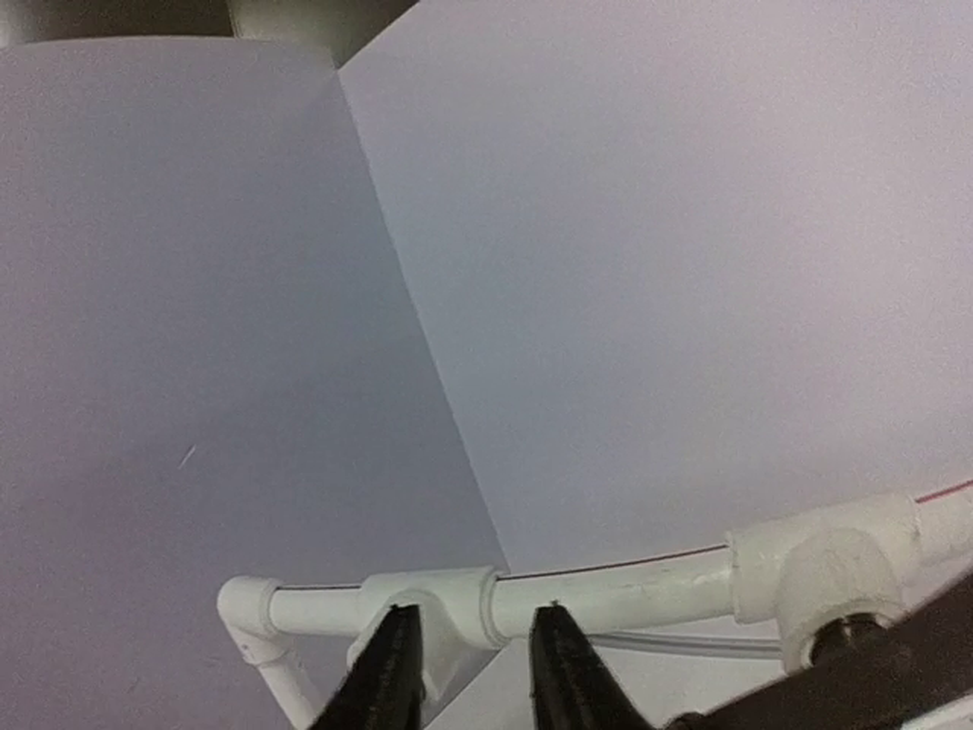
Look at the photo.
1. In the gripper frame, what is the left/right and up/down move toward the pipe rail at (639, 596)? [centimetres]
right 5.2 centimetres, then down 5.0 centimetres
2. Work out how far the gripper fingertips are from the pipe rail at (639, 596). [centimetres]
8.5 centimetres
